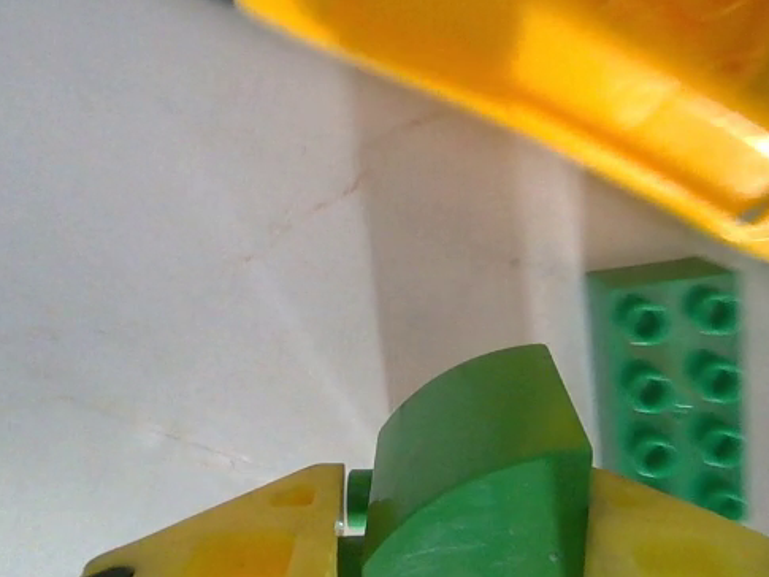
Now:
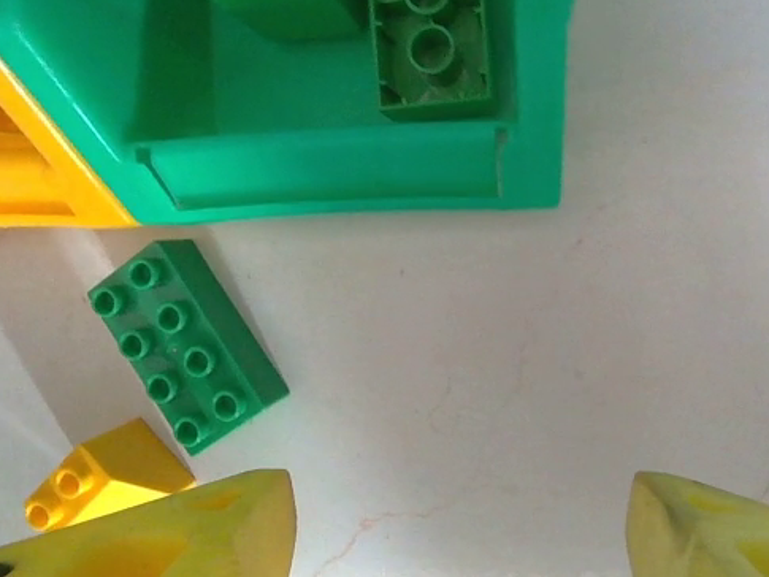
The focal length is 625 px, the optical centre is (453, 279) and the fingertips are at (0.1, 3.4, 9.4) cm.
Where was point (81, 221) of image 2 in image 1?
[740, 234]
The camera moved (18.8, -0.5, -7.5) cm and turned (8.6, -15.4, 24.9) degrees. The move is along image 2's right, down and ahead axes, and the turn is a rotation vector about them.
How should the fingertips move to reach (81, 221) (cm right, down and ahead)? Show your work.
In image 1: (740, 234)
Lens distortion: small
With the camera's turn undone = (740, 234) rotated by (-8.6, 15.4, -24.9) degrees = (930, 151)
Disparity in x = 930 - 81 = 849 px
Pixels from centre = 930 - 453 = 477 px
Depth = (focal length × move right - pixels from centre × move ahead) / disparity = (625 × 18.8 - 477 × (-7.5)) / 849 = (11750 - (-3577.5)) / 849 = 15327.5 / 849 = 18.1 cm
Right of the camera = (x - centre x) × depth / focal length = (81 - 453) × 18.1 / 625 = -10.8 cm
Down from the camera = (y - centre y) × depth / focal length = (221 - 279) × 18.1 / 625 = -1.7 cm
Offset = (right, down, depth) - fingertips = (-10.8, -1.7, 18.1) - (0.1, 3.4, 9.4) = (-10.9, -5.1, 8.7) cm
Between the fingers? no
